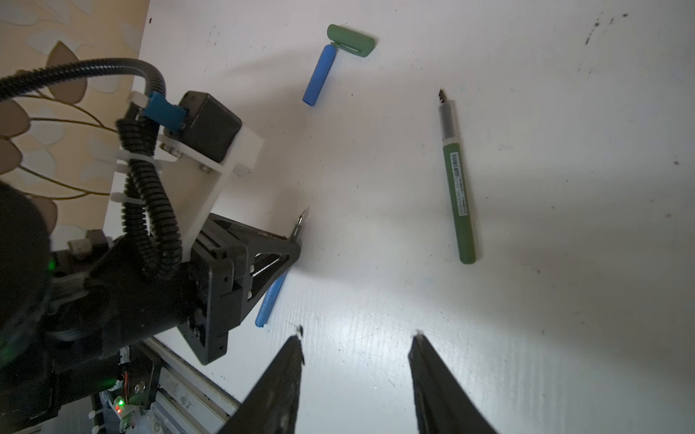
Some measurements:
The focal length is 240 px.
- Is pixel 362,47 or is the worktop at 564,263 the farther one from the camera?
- pixel 362,47
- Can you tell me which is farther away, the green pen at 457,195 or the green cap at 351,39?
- the green cap
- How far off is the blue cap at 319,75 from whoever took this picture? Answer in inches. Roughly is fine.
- approx. 10 in
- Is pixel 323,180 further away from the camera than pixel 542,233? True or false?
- true
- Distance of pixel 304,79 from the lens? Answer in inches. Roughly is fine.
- approx. 11 in
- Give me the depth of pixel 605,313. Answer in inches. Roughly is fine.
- approx. 5 in
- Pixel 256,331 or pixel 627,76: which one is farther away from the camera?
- pixel 256,331
